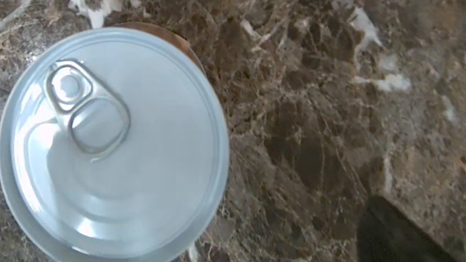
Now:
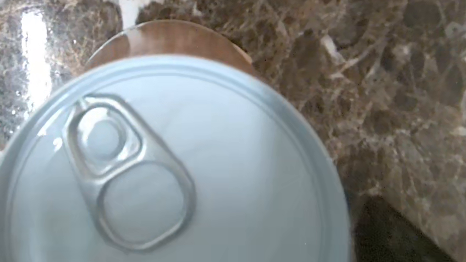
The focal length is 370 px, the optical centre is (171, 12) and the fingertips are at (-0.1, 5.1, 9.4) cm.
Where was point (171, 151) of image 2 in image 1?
[111, 89]
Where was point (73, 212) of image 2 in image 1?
[54, 136]
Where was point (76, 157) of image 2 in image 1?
[53, 100]
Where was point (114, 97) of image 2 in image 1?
[73, 60]
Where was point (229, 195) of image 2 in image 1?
[152, 113]
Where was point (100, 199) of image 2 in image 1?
[70, 125]
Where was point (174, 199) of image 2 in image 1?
[117, 120]
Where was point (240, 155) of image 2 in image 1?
[156, 88]
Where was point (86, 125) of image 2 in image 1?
[57, 80]
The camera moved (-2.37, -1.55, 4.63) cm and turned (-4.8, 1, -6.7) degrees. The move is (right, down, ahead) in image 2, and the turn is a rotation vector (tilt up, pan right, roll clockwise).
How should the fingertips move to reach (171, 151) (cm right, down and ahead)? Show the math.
Match in image 1: (111, 89)
Lens distortion: small
Without the rotation = (111, 89) rotated by (4.8, -1, 6.7) degrees = (98, 50)
Parallax in y = 50 − 151 = -101 px
Pixels from centre = 50 − 12 = 38 px
Depth = (focal length × move down − pixels from centre × move ahead) / parallax = (370 × (-1.55) − 38 × 4.63) / (-101) = (-573.5 − 175.94) / (-101) = -749.44 / (-101) = 7.4 cm
Right of the camera ≈ 0.0 cm
Down from the camera ≈ 2.6 cm
Offset = (right, down, depth) − fingertips = (0.0, 2.6, 7.4) − (-0.1, 5.1, 9.4) = (0.1, -2.5, -2.0) cm
Would the fingertips close on that exact spot? no
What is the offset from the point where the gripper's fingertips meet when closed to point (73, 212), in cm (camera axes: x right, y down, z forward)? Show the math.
Match in image 1: (54, 136)
Lens distortion: small
Without the rotation = (54, 136) rotated by (4.8, -1, 6.7) degrees = (38, 89)
Parallax in y = 89 − 212 = -123 px
Pixels from centre = 89 − 12 = 77 px
Depth = (focal length × move down − pixels from centre × move ahead) / parallax = (370 × (-1.55) − 77 × 4.63) / (-123) = (-573.5 − 356.51) / (-123) = -930.01 / (-123) = 7.6 cm
Right of the camera ≈ -2.0 cm
Down from the camera ≈ 3.8 cm
Offset = (right, down, depth) − fingertips = (-2.0, 3.8, 7.6) − (-0.1, 5.1, 9.4) = (-1.9, -1.3, -1.8) cm
Would the fingertips close on that exact spot? no
